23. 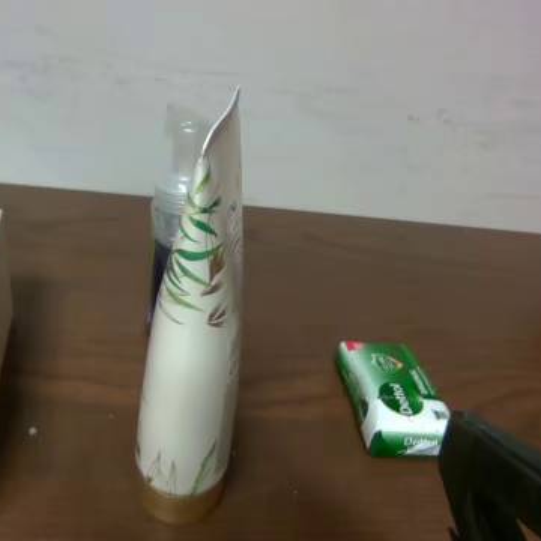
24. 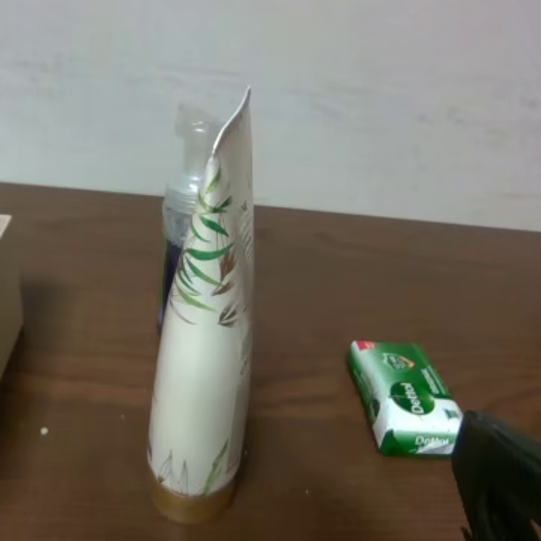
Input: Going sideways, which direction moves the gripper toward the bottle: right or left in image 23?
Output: Left
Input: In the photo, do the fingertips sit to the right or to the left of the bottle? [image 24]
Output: Right
